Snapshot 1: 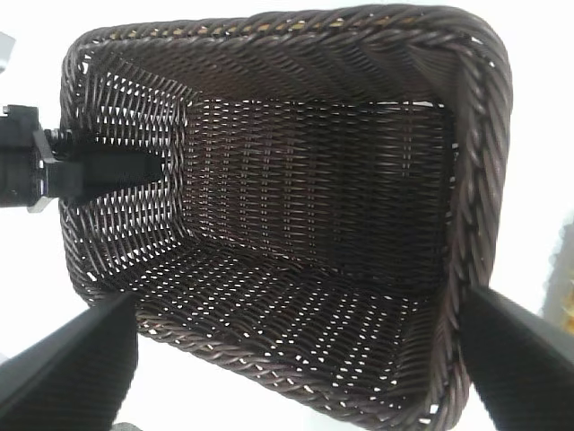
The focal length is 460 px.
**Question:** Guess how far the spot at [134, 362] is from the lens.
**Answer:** 12.0 centimetres

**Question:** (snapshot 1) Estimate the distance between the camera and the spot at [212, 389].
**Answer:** 37.9 centimetres

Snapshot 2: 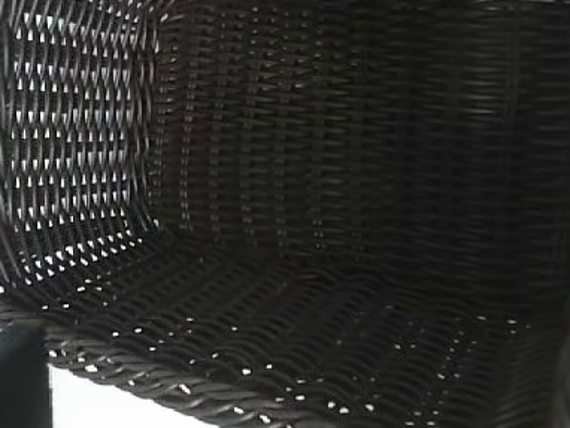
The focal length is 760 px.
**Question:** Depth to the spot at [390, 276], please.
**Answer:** 32.8 centimetres

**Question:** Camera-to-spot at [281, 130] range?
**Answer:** 35.9 centimetres

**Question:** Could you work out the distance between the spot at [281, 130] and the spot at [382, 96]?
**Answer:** 5.3 centimetres

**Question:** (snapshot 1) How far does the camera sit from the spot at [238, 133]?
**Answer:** 37.3 centimetres

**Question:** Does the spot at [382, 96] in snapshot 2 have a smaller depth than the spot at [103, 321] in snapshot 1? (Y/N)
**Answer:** N

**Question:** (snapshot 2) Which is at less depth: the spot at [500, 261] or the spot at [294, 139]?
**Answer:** The spot at [500, 261]

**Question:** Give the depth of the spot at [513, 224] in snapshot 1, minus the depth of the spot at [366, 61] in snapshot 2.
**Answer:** -5.5 centimetres

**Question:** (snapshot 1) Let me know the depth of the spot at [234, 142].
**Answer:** 37.4 centimetres

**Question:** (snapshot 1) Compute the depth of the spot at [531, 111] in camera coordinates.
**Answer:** 28.5 centimetres

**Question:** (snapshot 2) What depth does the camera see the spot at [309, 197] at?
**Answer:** 35.0 centimetres

